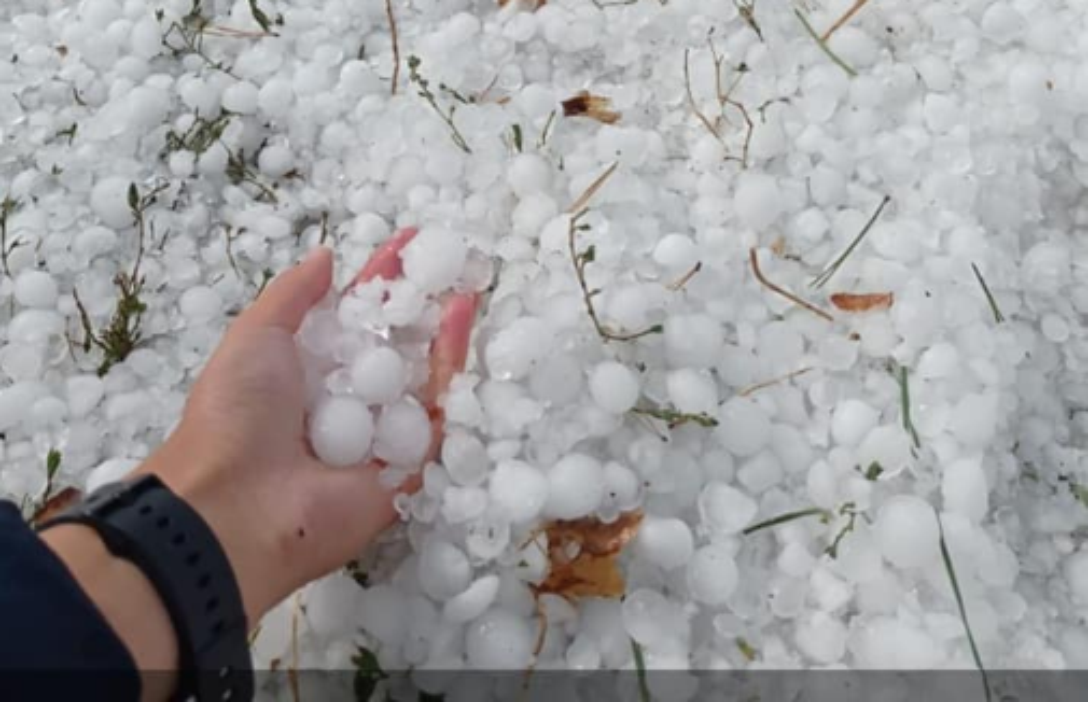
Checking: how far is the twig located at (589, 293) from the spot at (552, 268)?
Roughly 2.6 cm.
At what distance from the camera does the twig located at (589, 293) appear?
I'd say 73.2 cm.
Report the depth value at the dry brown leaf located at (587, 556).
It's 69.2 cm away.
